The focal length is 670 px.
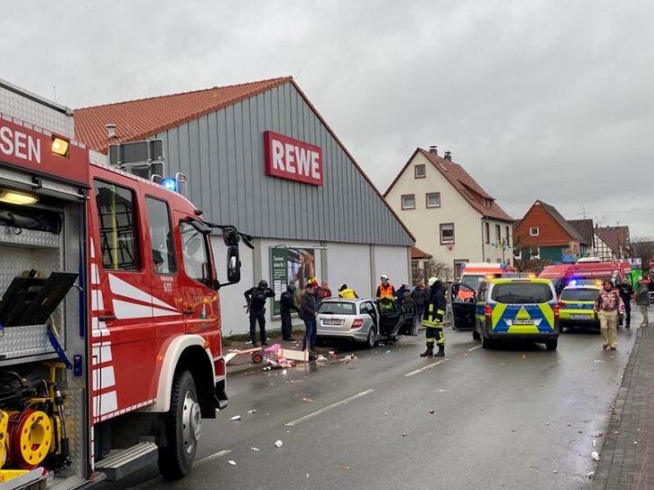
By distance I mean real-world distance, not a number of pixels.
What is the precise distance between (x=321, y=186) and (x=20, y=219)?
2117 cm

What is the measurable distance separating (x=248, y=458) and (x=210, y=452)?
0.50m

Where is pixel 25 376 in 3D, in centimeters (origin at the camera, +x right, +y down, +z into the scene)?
(-194, 85, 432)

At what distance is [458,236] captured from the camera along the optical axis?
5235 centimetres

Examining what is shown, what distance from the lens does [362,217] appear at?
2819 centimetres

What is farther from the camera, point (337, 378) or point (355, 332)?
point (355, 332)

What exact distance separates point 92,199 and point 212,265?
237 centimetres

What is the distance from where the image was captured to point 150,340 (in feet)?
17.9

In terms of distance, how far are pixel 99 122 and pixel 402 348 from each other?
1235 centimetres

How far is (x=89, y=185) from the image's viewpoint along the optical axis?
183 inches

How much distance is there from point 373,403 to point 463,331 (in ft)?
46.0

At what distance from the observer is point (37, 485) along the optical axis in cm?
413

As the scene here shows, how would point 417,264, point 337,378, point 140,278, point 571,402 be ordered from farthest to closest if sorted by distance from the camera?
point 417,264 → point 337,378 → point 571,402 → point 140,278

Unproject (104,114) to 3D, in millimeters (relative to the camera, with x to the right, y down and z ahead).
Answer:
(-7859, -4618, 23766)

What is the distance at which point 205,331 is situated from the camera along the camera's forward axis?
6.71 metres

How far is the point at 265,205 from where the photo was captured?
21805 mm

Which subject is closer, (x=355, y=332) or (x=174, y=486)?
(x=174, y=486)

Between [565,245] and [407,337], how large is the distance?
57.0 m

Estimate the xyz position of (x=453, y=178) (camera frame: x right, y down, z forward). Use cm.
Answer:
(1004, -532, 5345)

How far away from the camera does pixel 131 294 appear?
17.2 ft

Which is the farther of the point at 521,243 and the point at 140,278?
the point at 521,243

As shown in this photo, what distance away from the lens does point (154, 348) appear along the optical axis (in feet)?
18.1

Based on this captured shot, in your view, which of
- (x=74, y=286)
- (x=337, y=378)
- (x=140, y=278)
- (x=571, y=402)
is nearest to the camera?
(x=74, y=286)
